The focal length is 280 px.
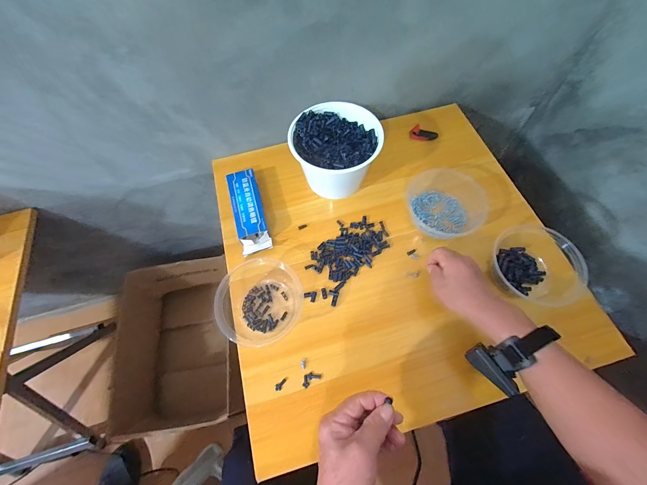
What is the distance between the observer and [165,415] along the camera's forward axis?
2.843 feet

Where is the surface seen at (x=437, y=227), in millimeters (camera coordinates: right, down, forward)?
(215, -28, 534)

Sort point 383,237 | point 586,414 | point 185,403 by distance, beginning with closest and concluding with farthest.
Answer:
point 586,414 → point 383,237 → point 185,403

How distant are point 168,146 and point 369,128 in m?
0.410

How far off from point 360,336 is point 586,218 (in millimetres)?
715

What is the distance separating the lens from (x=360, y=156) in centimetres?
49.5

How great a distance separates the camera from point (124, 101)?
48.3 centimetres

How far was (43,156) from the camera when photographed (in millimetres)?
532

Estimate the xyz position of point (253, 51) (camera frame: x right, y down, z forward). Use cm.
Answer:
(-11.5, -31.4, 46.5)

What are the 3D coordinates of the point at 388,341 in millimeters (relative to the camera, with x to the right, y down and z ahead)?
(105, 160, 455)

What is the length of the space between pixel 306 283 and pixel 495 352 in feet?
0.983

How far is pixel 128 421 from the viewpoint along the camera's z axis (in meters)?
0.771

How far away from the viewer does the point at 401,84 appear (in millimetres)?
607

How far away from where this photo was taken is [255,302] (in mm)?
493

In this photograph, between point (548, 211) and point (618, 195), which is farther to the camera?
point (548, 211)

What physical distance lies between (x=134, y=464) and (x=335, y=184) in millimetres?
1008

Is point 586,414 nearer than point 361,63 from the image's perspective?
Yes

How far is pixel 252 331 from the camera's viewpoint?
0.470 metres

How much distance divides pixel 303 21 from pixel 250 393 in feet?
1.946

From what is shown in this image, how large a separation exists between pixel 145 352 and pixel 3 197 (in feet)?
1.698

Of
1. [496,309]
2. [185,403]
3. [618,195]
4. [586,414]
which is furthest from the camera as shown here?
[185,403]

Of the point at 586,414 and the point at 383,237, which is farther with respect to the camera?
the point at 383,237

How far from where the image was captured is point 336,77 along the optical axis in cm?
56.5
